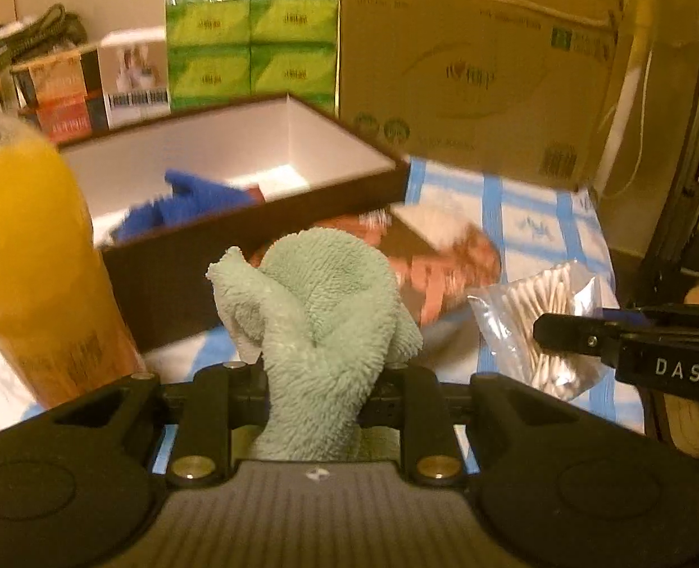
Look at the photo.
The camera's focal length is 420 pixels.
The camera is separated from point (484,128) by 56.4 centimeters.
The image puts point (29,130) at a depth of 14.8 centimeters.
Point (186,136) lies at roughly 46.6 centimeters from the camera.
Seen from the camera, point (169,153) lies at a depth of 46.6 centimeters.
Measured from the camera, point (644,99) is 68.5 centimeters away.
Going straight from point (169,153) to point (631,263) covers 131.0 centimeters.
The distance between the lens and point (512,237) is 50.2 centimeters.
